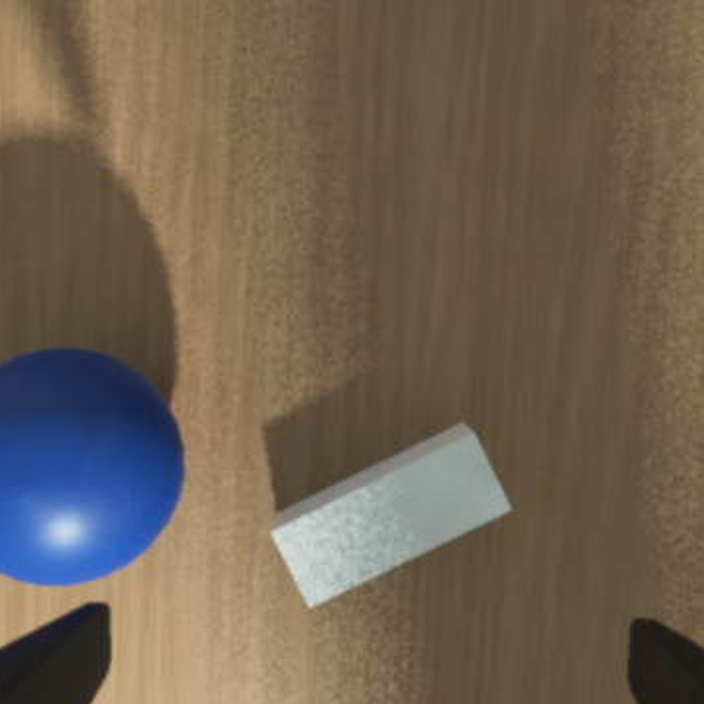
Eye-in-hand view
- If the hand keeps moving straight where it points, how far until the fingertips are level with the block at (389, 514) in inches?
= 2.3
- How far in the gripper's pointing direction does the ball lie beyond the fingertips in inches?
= 0.9
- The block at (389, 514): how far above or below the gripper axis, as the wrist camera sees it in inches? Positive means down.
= -0.2
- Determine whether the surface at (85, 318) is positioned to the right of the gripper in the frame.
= No
